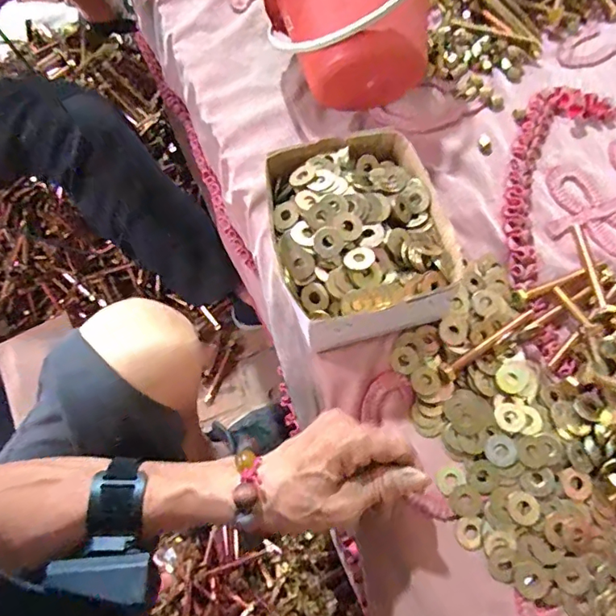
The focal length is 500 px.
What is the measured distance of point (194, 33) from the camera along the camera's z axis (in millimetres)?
605

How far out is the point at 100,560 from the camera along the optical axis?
33.7cm

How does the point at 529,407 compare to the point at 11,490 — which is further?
the point at 529,407

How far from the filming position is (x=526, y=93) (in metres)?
0.568

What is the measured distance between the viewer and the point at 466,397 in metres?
0.428

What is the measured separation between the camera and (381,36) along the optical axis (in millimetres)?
459

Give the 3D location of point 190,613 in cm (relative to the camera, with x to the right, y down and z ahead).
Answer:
(-16.4, 42.7, 70.4)

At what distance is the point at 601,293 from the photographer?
1.471ft

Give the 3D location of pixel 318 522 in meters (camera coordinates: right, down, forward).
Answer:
(0.007, 0.148, 0.348)

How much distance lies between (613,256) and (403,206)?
21.7 centimetres

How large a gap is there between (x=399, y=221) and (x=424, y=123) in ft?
0.607

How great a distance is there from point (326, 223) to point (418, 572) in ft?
0.932

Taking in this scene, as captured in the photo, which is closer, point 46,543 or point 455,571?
point 46,543

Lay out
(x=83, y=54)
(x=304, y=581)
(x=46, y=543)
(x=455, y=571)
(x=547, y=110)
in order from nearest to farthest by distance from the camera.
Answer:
(x=46, y=543) → (x=455, y=571) → (x=547, y=110) → (x=304, y=581) → (x=83, y=54)

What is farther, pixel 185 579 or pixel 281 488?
pixel 185 579

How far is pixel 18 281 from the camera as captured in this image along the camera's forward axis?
90.8cm

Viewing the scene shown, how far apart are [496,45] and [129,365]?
1.769 ft

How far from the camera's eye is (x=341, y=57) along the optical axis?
472 millimetres

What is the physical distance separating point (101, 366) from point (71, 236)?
0.592 meters

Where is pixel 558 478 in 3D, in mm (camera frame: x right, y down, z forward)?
(200, 136, 403)

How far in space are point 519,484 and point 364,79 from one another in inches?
15.63

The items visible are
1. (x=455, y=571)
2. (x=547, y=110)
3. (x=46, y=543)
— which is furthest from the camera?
(x=547, y=110)

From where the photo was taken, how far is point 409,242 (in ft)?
1.378
